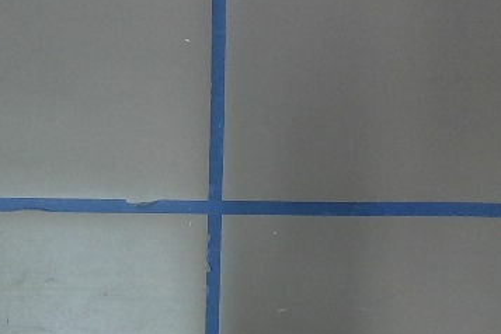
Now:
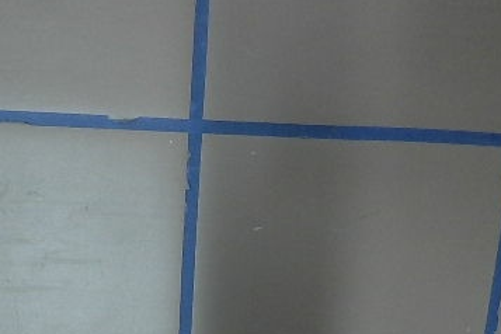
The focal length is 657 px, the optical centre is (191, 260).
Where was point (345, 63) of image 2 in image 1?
[366, 139]
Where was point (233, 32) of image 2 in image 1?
[250, 113]
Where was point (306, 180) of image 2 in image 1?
[331, 258]
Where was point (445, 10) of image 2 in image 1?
[466, 82]
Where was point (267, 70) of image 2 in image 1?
[285, 149]
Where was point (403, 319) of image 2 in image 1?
out of view
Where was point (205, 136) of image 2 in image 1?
[225, 217]
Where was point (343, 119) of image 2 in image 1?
[366, 196]
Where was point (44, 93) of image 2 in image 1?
[61, 179]
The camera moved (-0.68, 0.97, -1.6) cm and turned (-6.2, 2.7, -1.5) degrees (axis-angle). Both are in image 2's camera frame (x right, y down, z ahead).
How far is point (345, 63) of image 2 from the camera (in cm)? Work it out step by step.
Match in image 1: (366, 139)
Lens distortion: small
Corrected for the turn = (366, 139) rotated by (6.2, -2.7, 1.5) degrees = (341, 70)
Disparity in y = 70 − 63 = 7 px, too small to triangulate
Estimated depth ≈ 46.8 cm
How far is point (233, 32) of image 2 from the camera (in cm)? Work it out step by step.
Match in image 1: (250, 113)
Lens distortion: small
Corrected for the turn = (250, 113) rotated by (6.2, -2.7, 1.5) degrees = (225, 38)
Disparity in x = 225 − 233 = -8 px, too small to triangulate
Estimated depth ≈ 46.3 cm
